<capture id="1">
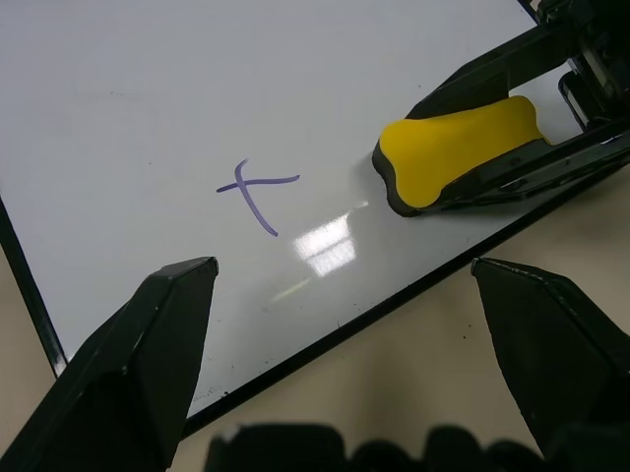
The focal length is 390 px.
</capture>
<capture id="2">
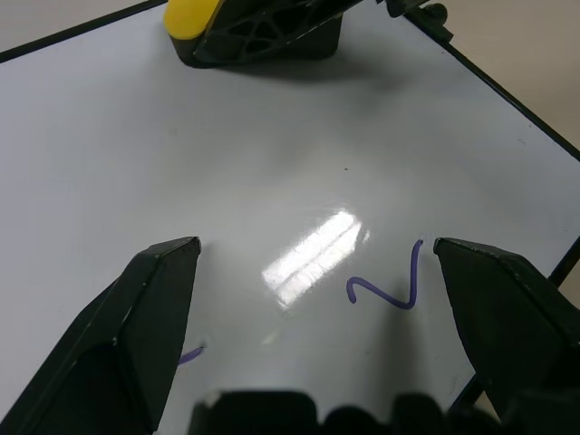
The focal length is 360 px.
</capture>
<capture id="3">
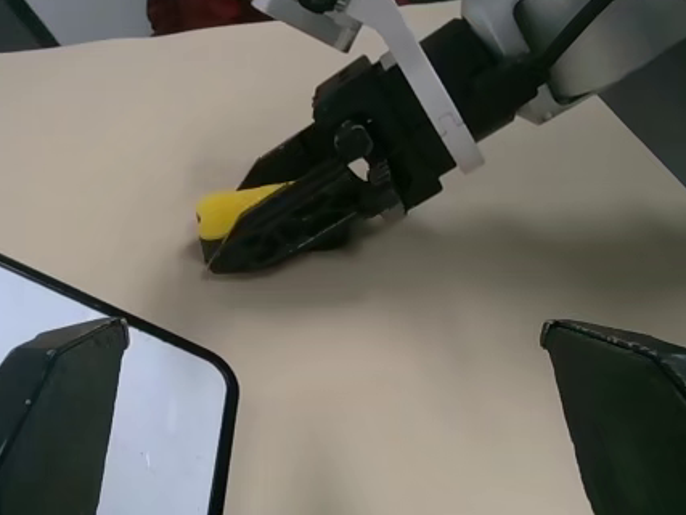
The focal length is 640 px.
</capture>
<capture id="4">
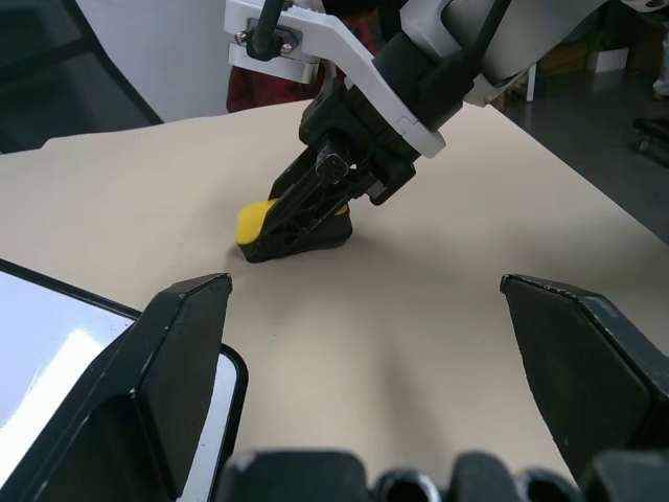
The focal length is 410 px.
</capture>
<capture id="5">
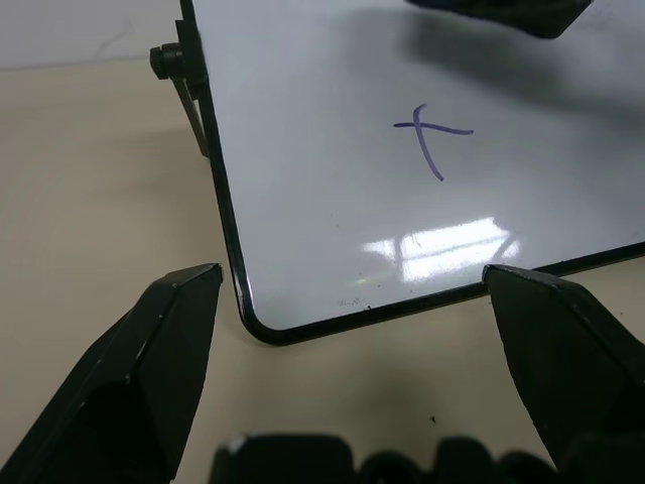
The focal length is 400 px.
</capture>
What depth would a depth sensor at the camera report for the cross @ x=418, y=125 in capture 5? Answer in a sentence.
The cross @ x=418, y=125 in capture 5 has a depth from the camera of 17.4 centimeters.
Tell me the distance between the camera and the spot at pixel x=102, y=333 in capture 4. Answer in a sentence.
The distance between the lens and the spot at pixel x=102, y=333 in capture 4 is 14.2 centimeters.
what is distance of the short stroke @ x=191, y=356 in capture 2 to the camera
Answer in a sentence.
The estimated depth of the short stroke @ x=191, y=356 in capture 2 from the camera is 10.1 centimeters.
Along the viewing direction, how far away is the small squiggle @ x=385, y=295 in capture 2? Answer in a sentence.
The estimated depth of the small squiggle @ x=385, y=295 in capture 2 from the camera is 11.6 centimeters.
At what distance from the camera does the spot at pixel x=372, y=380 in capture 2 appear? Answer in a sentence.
The range from the camera to the spot at pixel x=372, y=380 in capture 2 is 10.4 centimeters.
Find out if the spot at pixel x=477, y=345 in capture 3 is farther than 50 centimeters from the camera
No.
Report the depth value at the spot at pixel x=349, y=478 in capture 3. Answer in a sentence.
The camera's distance to the spot at pixel x=349, y=478 in capture 3 comes out to 20.4 centimeters.
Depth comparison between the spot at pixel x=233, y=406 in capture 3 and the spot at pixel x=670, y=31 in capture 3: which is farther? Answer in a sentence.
Out of the spot at pixel x=233, y=406 in capture 3 and the spot at pixel x=670, y=31 in capture 3, the one further from the camera is the spot at pixel x=670, y=31 in capture 3.
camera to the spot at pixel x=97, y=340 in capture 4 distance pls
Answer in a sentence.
The camera is separated from the spot at pixel x=97, y=340 in capture 4 by 14.0 centimeters.
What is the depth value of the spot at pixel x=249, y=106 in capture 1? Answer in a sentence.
The camera sees the spot at pixel x=249, y=106 in capture 1 at a depth of 18.0 centimeters.
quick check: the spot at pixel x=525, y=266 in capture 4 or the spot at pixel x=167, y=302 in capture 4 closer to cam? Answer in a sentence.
In the comparison between the spot at pixel x=525, y=266 in capture 4 and the spot at pixel x=167, y=302 in capture 4, the closer to the camera is the spot at pixel x=167, y=302 in capture 4.
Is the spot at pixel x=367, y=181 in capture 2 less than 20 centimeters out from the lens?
Yes.
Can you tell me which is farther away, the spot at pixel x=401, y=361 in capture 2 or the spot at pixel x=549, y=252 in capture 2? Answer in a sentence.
For the spot at pixel x=401, y=361 in capture 2 versus the spot at pixel x=549, y=252 in capture 2, the deeper object is the spot at pixel x=549, y=252 in capture 2.
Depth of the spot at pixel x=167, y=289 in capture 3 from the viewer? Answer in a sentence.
From where the picture was taken, the spot at pixel x=167, y=289 in capture 3 is about 27.7 centimeters away.
